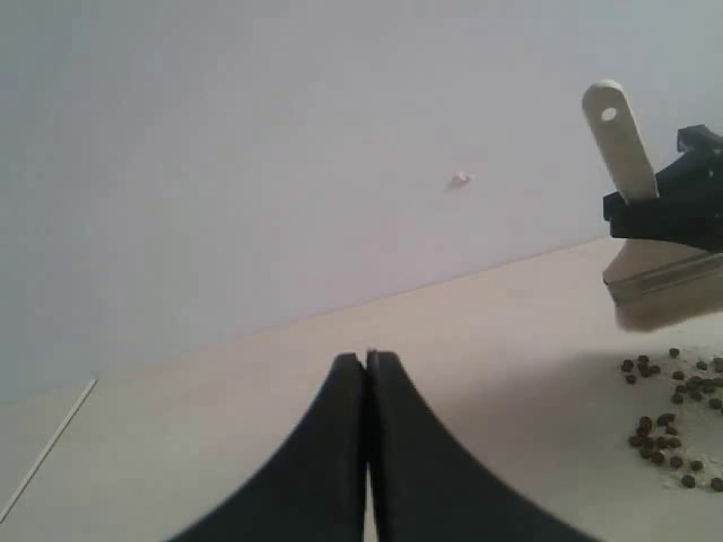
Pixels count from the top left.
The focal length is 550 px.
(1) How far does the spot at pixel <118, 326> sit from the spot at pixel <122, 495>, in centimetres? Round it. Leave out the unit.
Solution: 25
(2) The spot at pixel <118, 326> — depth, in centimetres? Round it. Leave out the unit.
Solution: 70
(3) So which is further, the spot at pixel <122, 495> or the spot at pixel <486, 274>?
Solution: spot at pixel <486, 274>
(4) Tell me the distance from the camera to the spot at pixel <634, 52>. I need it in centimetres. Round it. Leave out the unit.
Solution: 60
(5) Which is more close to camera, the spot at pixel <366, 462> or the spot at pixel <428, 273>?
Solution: spot at pixel <366, 462>
